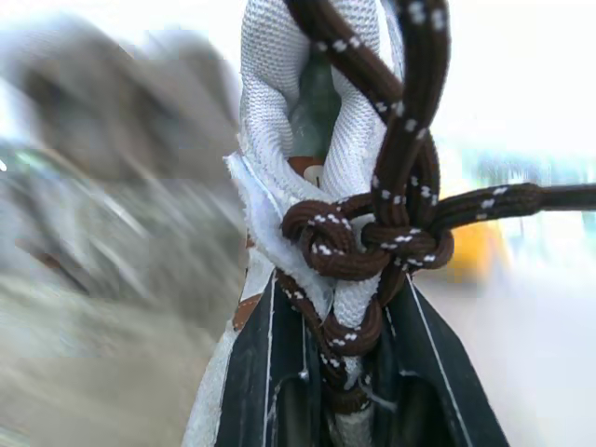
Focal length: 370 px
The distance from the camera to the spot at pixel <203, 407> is 0.078 meters.
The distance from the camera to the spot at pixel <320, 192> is 0.075 meters.
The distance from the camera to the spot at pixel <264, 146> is 0.082 meters.
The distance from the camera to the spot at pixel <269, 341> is 0.062 meters.
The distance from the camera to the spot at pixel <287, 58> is 0.083 meters.
